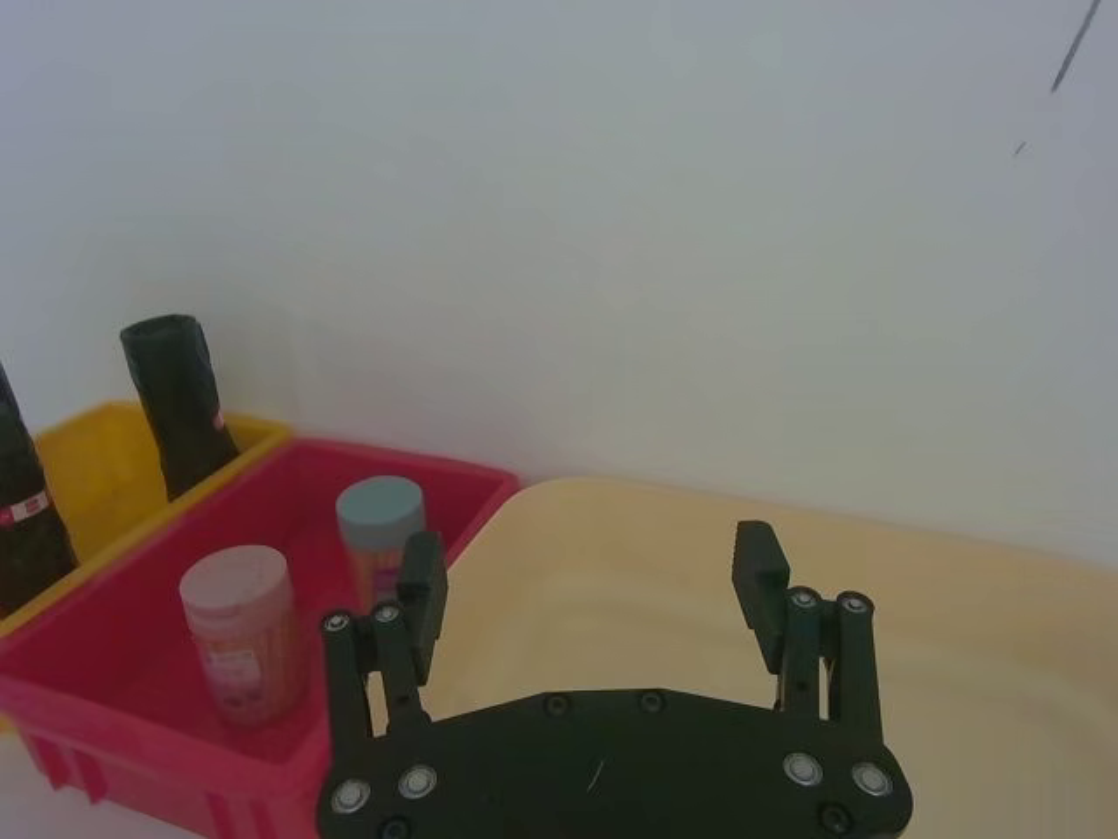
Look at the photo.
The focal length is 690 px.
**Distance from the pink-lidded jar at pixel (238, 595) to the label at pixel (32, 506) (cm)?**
15.3

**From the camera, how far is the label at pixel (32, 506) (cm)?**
37.5

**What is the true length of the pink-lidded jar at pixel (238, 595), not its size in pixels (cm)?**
9.0

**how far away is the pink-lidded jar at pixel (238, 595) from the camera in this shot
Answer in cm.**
32.4

